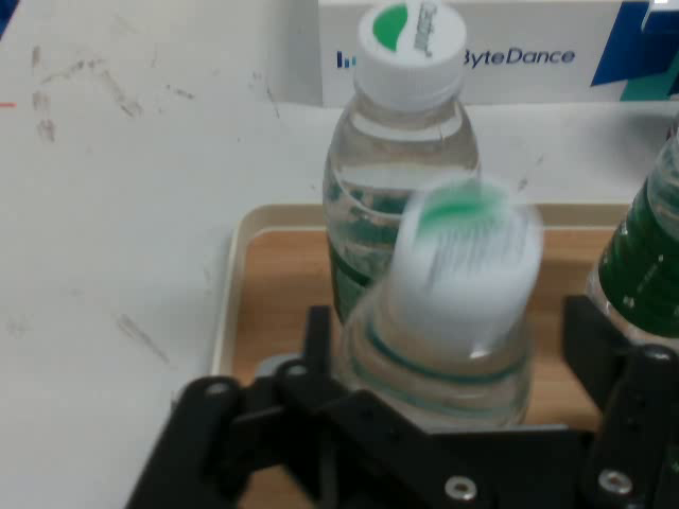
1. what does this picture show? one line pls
A robot gripper's view of clear plastic bottles at a pale-rimmed tray on a white surface, with a ByteDance box behind.
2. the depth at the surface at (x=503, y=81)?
Roughly 41.0 centimetres.
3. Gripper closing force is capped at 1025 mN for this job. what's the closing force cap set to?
1025 mN
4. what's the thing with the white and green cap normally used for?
Holding a drink, such as water
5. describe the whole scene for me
A black gripper is at the bottom of the view, around a clear bottle with a white and green cap that looks blurred. Two more clear bottles are nearby, over a wood-coloured tray with a pale rim. The tray sits on a scuffed white surface, with a white ByteDance-branded box behind it.
